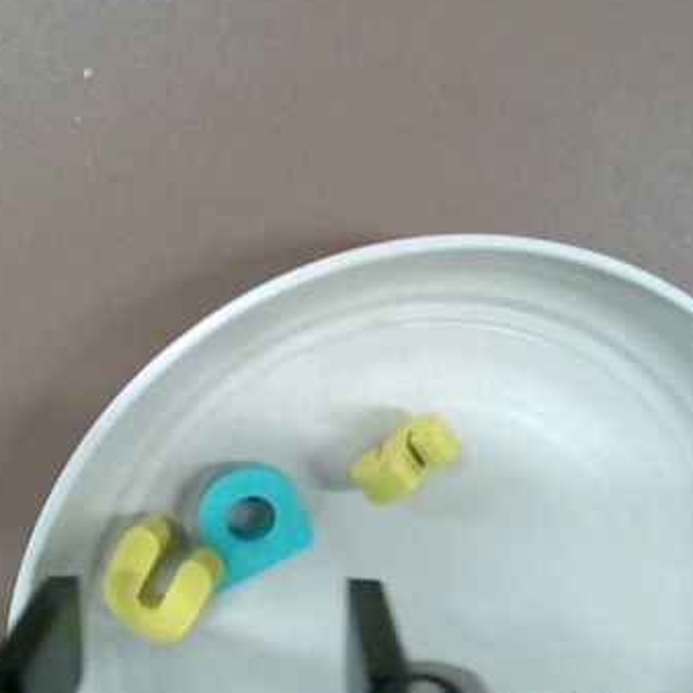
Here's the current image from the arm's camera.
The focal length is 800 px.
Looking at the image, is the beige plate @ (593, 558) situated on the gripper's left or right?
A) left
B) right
B)
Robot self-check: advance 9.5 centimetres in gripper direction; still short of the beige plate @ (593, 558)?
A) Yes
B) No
B)
